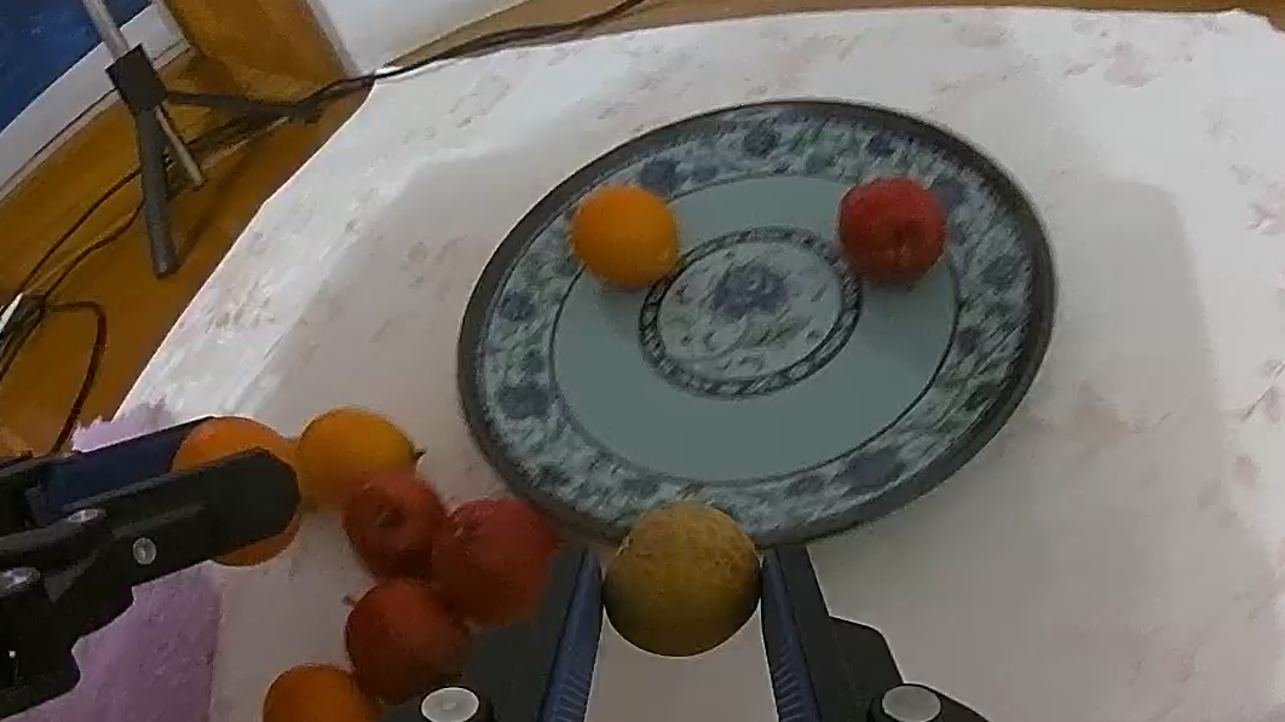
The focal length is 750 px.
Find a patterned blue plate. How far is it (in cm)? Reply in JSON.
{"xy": [788, 393], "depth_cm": 19.8}
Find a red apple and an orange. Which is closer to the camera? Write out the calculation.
Red apple: at (888, 218), depth: about 19.5 cm
Orange: at (620, 229), depth: about 22.1 cm
Comparison: 19.5 < 22.1
Closer: red apple
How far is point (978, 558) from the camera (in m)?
0.159
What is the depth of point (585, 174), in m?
0.265
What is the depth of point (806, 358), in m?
0.203
